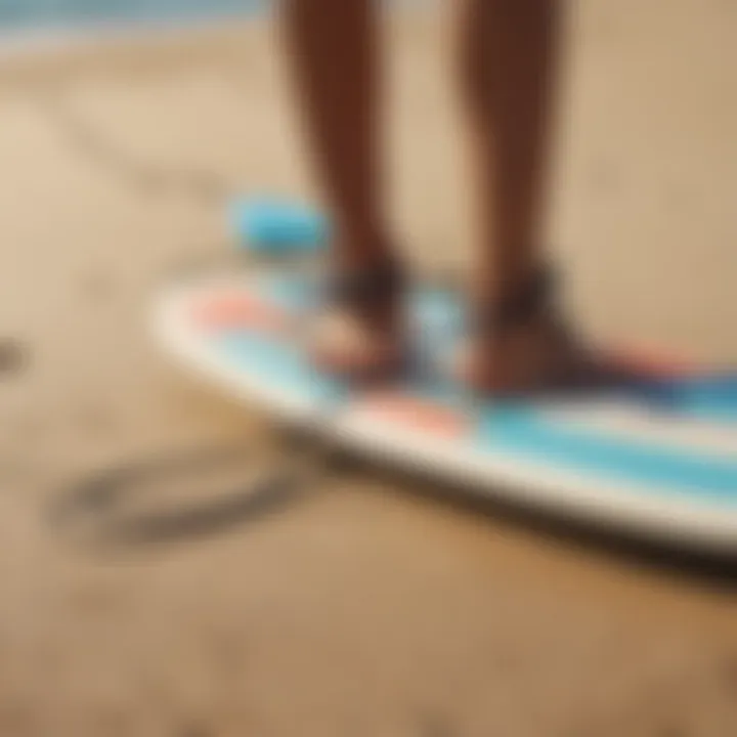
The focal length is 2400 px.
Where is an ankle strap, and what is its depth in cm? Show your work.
Pixel: (519, 303)
Opposite edges: (480, 330), (553, 280)
Size in pixels = √((553 − 480)² + (330 − 280)²) = 88 px
True size ≈ 10.6 cm
Distance = focal length × true size ÷ size in pixels = 2400 × 10.6 ÷ 88 = 289.1 cm
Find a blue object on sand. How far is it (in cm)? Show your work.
Pixel: (277, 227)
Opposite edges: (229, 219), (328, 234)
Size in pixels = √((328 − 229)² + (234 − 219)²) = 100 px
True size ≈ 15.6 cm
Distance = focal length × true size ÷ size in pixels = 2400 × 15.6 ÷ 100 = 374.4 cm
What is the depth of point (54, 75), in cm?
500.9
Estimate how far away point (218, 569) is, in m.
2.77
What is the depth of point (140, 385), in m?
3.23
